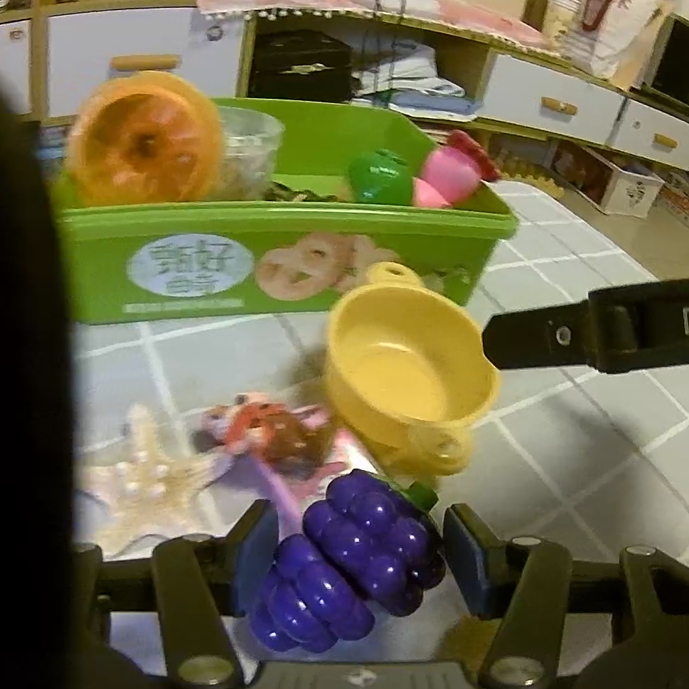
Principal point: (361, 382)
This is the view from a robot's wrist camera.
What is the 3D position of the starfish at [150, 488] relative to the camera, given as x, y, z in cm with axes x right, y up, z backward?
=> (-7.9, -3.7, -18.7)
